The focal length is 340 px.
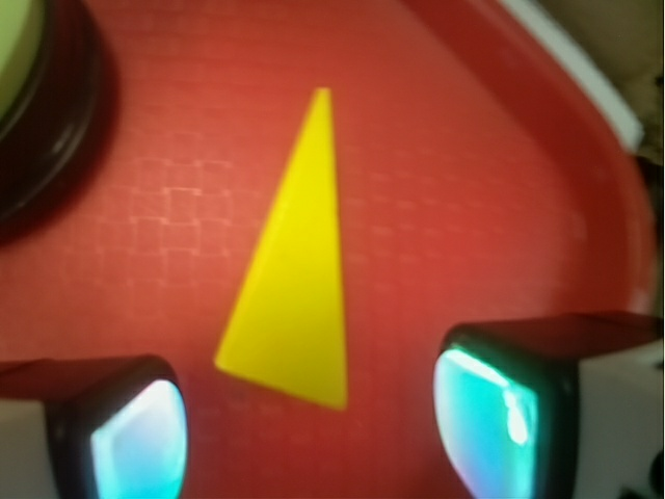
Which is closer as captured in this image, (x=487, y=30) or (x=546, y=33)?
(x=487, y=30)

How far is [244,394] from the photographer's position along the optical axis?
0.092m

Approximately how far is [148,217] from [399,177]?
0.249 ft

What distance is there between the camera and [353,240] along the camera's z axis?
0.337 ft

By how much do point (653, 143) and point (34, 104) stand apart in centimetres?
22.1

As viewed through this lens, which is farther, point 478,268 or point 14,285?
point 478,268

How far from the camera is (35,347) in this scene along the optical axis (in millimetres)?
84

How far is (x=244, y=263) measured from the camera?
9.6cm

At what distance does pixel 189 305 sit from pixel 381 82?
92mm

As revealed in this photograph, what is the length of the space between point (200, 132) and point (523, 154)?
10.8 centimetres

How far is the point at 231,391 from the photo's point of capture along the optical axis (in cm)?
9.1

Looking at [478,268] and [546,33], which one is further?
[546,33]

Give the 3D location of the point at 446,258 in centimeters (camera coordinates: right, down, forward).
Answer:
(4.1, 0.1, 10.7)

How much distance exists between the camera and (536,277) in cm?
11.2

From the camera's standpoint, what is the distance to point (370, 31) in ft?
0.374

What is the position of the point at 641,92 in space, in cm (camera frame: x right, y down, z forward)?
(14.1, -7.0, 13.0)

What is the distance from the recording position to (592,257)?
0.110m
